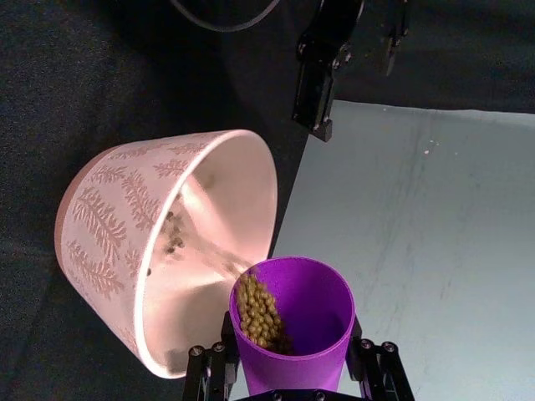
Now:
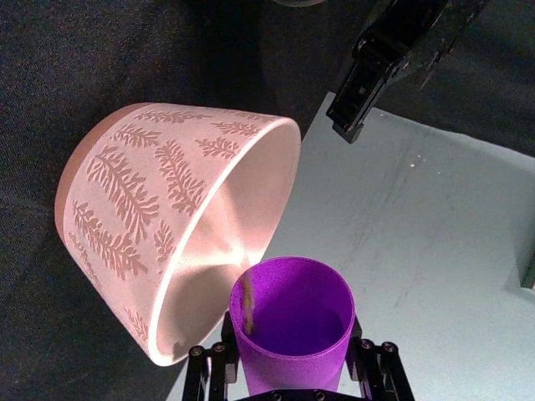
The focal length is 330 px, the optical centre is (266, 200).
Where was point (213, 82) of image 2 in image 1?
[187, 114]
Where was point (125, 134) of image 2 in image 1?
[100, 175]
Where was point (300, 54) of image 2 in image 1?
[275, 70]
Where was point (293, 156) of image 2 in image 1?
[266, 164]
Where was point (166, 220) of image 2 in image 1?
[132, 239]
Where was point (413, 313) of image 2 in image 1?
[461, 303]
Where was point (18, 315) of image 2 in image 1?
[43, 353]
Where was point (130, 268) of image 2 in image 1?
[112, 288]
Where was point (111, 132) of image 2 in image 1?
[89, 175]
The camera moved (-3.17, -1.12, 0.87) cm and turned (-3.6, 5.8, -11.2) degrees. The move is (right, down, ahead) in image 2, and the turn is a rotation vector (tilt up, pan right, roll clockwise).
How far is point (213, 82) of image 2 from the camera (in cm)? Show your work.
In image 1: (187, 114)
Lens distortion: small
With the camera's turn undone = (187, 114) rotated by (3.6, -5.8, 11.2) degrees = (170, 71)
Disparity in x = 170 − 213 = -43 px
Pixels from centre = 170 − 266 = -96 px
Depth = (focal length × move right − pixels from centre × move ahead) / disparity = (330 × (-3.17) − (-96) × 0.87) / (-43) = (-1046.1 − (-83.52)) / (-43) = -962.58 / (-43) = 22.4 cm
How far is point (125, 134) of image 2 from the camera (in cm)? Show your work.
In image 1: (100, 175)
Lens distortion: small
With the camera's turn undone = (100, 175) rotated by (3.6, -5.8, 11.2) degrees = (65, 115)
Disparity in x = 65 − 125 = -60 px
Pixels from centre = 65 − 266 = -201 px
Depth = (focal length × move right − pixels from centre × move ahead) / disparity = (330 × (-3.17) − (-201) × 0.87) / (-60) = (-1046.1 − (-174.87)) / (-60) = -871.23 / (-60) = 14.5 cm
